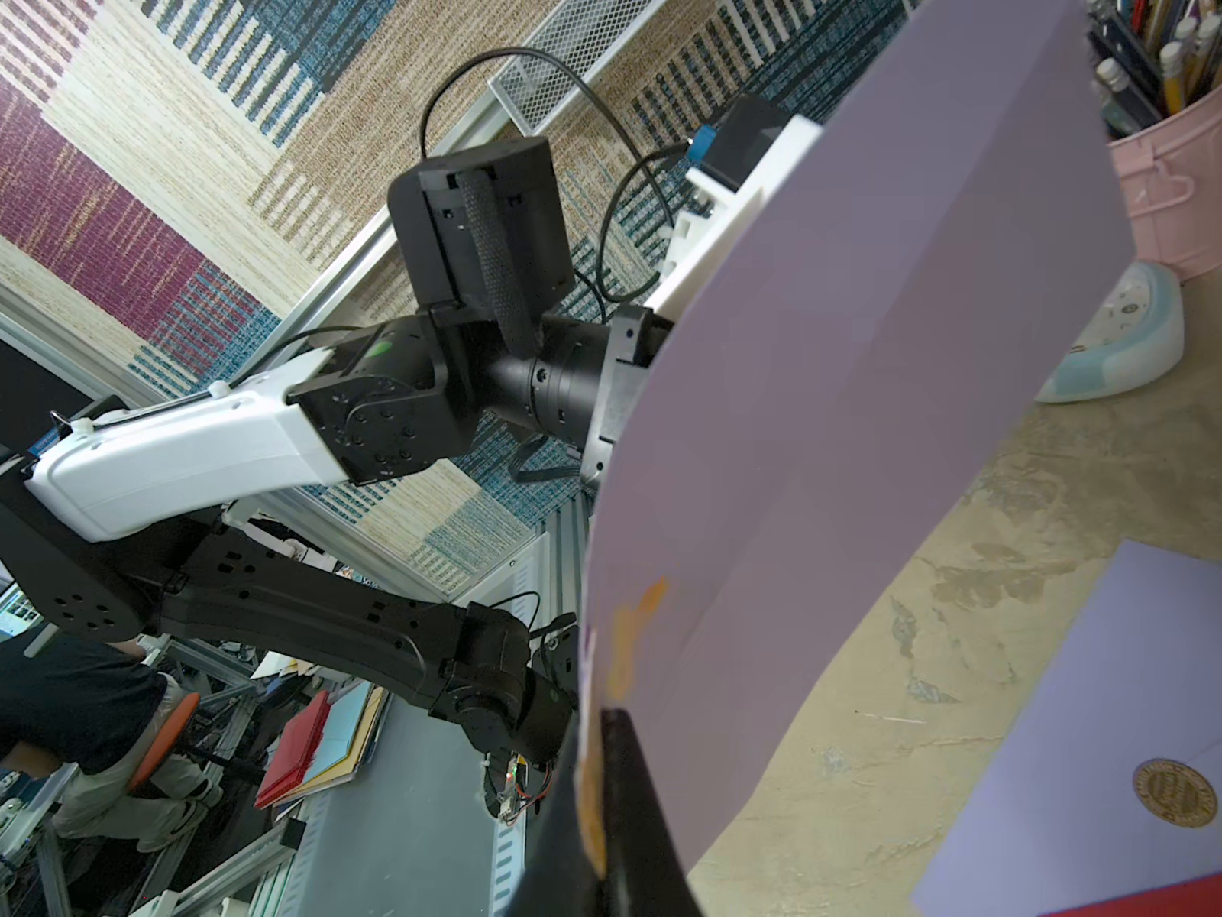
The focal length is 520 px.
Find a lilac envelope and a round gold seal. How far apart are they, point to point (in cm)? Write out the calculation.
Lilac envelope: at (1194, 670), depth ≈ 24.5 cm
Round gold seal: at (1174, 791), depth ≈ 22.8 cm
Difference across the image ≈ 5.2 cm
Depth difference = 24.5 - 22.8 = 1.7 cm
Total distance = √(difference across the image² + depth difference²) = √(5.2² + 1.7²) = 5.5 cm
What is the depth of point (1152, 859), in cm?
22.1
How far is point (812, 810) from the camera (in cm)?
31.8
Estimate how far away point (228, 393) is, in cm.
25.1
